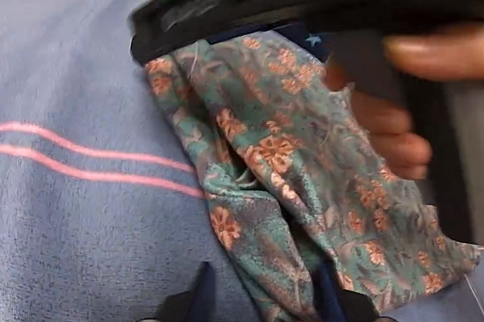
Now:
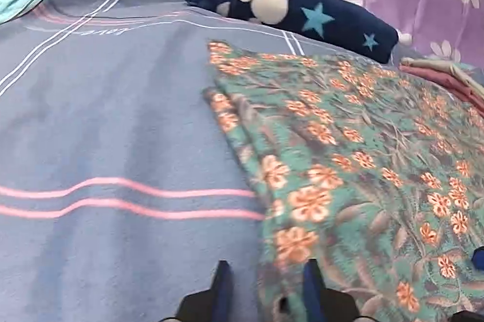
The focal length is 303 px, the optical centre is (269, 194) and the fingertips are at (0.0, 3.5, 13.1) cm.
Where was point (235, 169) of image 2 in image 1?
[162, 135]
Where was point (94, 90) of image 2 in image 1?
[31, 31]
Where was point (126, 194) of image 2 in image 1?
[44, 146]
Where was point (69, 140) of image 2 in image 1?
out of view
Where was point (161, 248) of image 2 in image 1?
[74, 210]
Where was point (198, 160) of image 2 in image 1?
[125, 120]
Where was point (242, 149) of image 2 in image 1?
[173, 116]
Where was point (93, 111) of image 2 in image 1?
[25, 53]
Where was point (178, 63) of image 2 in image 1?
[121, 19]
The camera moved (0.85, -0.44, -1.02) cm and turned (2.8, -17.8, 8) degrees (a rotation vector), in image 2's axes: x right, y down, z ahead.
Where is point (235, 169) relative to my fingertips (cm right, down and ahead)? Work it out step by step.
In image 1: (162, 135)
Lens distortion: too large to triangulate
Depth by eye: about 18.7 cm
Right of the camera = (x - centre x) * depth / focal length = (235 - 269) * 18.7 / 303 = -2.1 cm
Down from the camera = (y - centre y) * depth / focal length = (169 - 194) * 18.7 / 303 = -1.5 cm
Offset = (right, down, depth) - fingertips = (-2.1, -1.5, 18.7) - (0.0, 3.5, 13.1) = (-2.1, -5.0, 5.6) cm
Is that point where the fingertips would close? no
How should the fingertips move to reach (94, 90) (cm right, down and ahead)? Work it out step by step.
In image 1: (31, 31)
Lens distortion: too large to triangulate
Depth by eye: about 22.6 cm
Right of the camera: about -15.7 cm
Down from the camera: about -9.3 cm
Offset = (right, down, depth) - fingertips = (-15.7, -9.3, 22.6) - (0.0, 3.5, 13.1) = (-15.7, -12.8, 9.5) cm
Is that point where the fingertips would close? no
